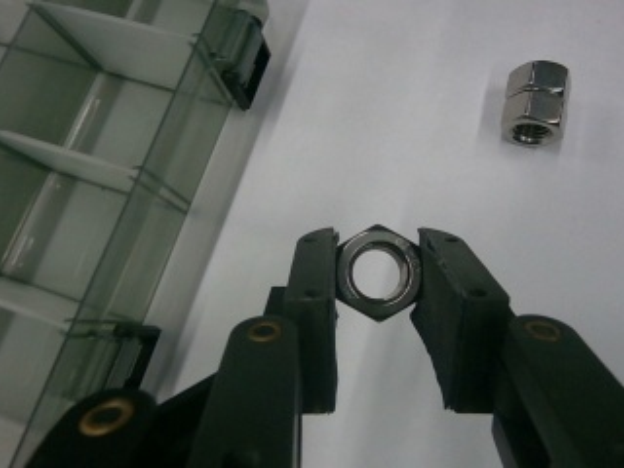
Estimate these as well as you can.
[request] Give an estimate of the distance between the spot at (404, 63) and the spot at (375, 207). (Unit: m)
[reply] 0.065
[request] Give an estimate of the distance between the spot at (445, 416) and the spot at (45, 225). (Unit: m)
[reply] 0.172
[request] Give an estimate of the distance between the spot at (147, 77) and the spot at (334, 213). (Unit: m)
[reply] 0.098
[request] Now determine: the spot at (404, 63) or the spot at (445, 416), which is farther from the camera?
[reply] spot at (404, 63)
